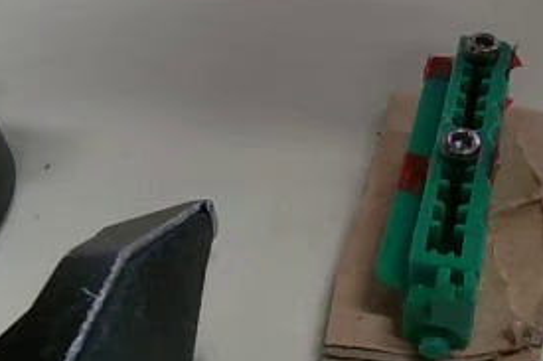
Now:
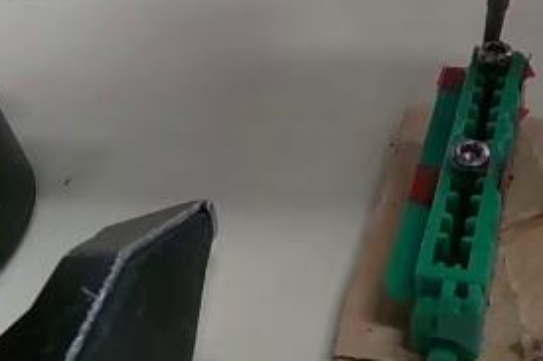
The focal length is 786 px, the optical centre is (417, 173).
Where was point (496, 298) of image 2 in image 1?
[485, 286]
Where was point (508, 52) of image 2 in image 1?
[495, 42]
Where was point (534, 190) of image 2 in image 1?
[519, 178]
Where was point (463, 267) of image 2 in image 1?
[456, 254]
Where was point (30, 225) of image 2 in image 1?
[10, 210]
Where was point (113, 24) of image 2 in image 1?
[94, 8]
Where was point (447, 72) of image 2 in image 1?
[433, 61]
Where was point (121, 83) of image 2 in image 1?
[103, 68]
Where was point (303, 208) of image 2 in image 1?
[290, 195]
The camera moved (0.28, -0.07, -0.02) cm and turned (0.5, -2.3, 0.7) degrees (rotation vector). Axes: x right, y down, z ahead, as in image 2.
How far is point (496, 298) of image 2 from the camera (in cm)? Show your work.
In image 1: (485, 286)
Lens distortion: small
With the camera's turn undone = (485, 286) rotated by (-0.5, 2.3, -0.7) degrees = (518, 292)
Shift in x = 518 − 496 = 22 px
Pixels from centre = 518 − 417 = 101 px
Depth = (focal length × move right − pixels from centre × move ahead) / shift = (786 × 0.28 − 101 × (-0.02)) / 22 = (220.08 − (-2.02)) / 22 = 222.1 / 22 = 10.1 cm
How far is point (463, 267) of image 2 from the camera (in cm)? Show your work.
In image 1: (456, 254)
Lens distortion: small
With the camera's turn undone = (456, 254) rotated by (-0.5, 2.3, -0.7) degrees = (489, 261)
Shift in x = 489 − 463 = 26 px
Pixels from centre = 489 − 417 = 72 px
Depth = (focal length × move right − pixels from centre × move ahead) / shift = (786 × 0.28 − 72 × (-0.02)) / 26 = (220.08 − (-1.44)) / 26 = 221.52 / 26 = 8.5 cm
